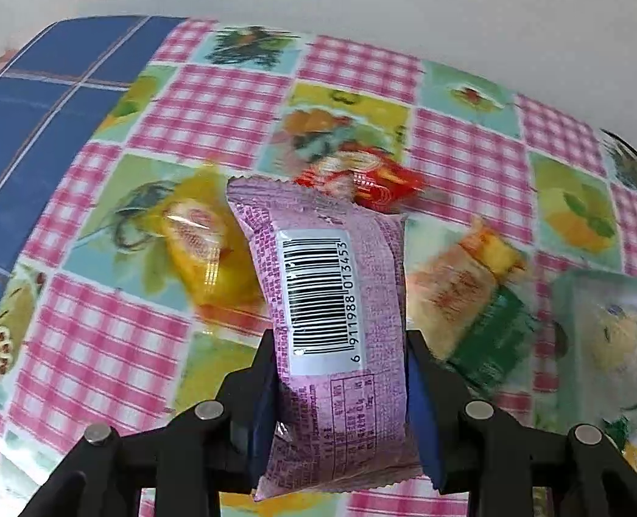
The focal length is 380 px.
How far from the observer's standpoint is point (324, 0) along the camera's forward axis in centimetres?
35.0

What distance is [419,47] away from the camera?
374mm

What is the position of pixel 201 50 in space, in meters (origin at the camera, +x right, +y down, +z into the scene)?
(-0.135, -0.233, 0.361)

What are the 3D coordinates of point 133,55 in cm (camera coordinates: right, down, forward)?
(-22.8, -24.2, 36.3)

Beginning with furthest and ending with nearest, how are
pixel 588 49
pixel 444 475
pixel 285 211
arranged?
1. pixel 588 49
2. pixel 285 211
3. pixel 444 475

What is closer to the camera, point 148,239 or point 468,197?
point 148,239

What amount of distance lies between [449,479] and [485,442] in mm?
11

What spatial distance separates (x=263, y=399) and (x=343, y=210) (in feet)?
0.189

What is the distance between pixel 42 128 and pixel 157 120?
0.487 feet

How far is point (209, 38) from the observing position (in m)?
0.369

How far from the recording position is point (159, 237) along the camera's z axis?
0.869 feet

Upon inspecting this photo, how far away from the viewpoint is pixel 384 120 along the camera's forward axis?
0.330 metres

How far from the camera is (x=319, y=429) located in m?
0.093

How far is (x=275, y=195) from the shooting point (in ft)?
0.348

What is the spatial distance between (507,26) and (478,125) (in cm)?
13.2

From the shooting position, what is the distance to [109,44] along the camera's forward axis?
0.376 meters

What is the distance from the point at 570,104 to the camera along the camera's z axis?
370 mm

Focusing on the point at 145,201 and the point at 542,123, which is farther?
the point at 542,123

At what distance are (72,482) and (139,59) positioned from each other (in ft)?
1.457

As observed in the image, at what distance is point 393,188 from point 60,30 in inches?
22.47

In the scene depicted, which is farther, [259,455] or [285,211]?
[285,211]

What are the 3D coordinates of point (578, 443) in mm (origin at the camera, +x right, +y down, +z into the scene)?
(53, 40, 57)

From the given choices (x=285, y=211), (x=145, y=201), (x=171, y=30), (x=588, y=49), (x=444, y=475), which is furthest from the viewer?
(x=171, y=30)
